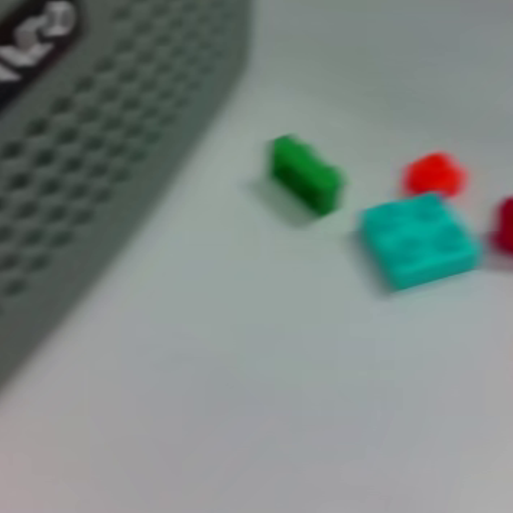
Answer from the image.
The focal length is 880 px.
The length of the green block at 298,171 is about 1.3 inches.
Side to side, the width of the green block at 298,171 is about 0.7 inches.
